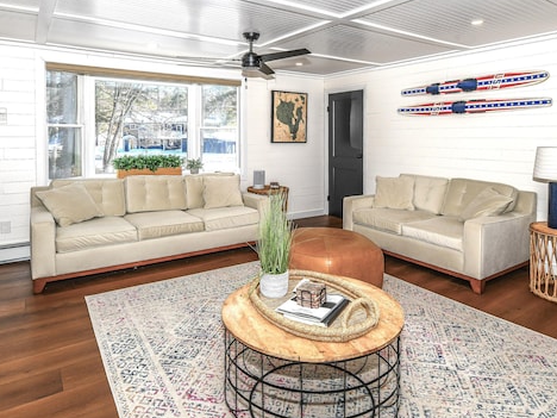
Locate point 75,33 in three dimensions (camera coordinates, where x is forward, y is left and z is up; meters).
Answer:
(4.07, 2.02, 1.74)

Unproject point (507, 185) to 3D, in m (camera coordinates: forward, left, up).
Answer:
(4.47, -2.42, 0.25)

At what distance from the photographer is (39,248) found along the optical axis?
358 centimetres

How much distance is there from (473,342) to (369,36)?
9.85 feet

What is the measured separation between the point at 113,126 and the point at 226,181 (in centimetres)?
159

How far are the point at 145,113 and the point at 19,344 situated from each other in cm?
351

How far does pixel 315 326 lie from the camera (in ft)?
6.21

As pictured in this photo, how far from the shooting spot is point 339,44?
4.59 meters

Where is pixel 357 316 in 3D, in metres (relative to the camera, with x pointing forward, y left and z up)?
(2.09, -0.39, -0.53)

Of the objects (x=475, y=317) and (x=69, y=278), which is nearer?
(x=475, y=317)

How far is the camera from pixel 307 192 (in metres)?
7.10

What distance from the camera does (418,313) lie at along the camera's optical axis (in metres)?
3.26

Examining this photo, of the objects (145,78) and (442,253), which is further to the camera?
(145,78)

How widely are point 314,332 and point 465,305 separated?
2118 mm

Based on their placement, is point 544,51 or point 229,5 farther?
point 544,51

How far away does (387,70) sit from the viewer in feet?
19.3

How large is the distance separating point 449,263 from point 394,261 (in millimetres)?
783

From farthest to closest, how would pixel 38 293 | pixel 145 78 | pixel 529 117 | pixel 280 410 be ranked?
pixel 145 78 > pixel 529 117 > pixel 38 293 > pixel 280 410

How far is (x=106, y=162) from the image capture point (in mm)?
5222

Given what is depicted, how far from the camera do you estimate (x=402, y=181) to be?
5.29 metres

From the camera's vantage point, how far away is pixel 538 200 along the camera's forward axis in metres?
4.33

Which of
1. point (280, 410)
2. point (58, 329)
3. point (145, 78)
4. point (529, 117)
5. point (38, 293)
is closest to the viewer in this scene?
point (280, 410)

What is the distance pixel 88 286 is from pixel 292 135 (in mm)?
4051
